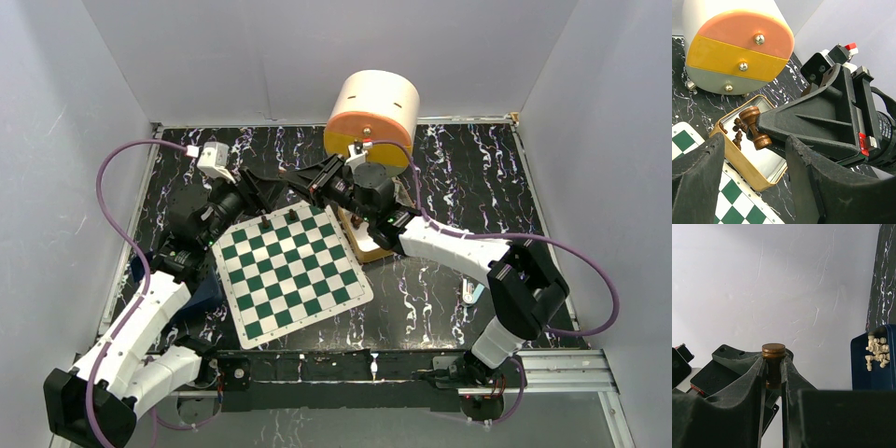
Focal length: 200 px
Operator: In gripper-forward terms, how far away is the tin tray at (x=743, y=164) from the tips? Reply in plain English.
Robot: About 0.110m along the axis.
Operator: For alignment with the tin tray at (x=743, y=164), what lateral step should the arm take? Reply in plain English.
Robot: I'd say 0.028m to the left.
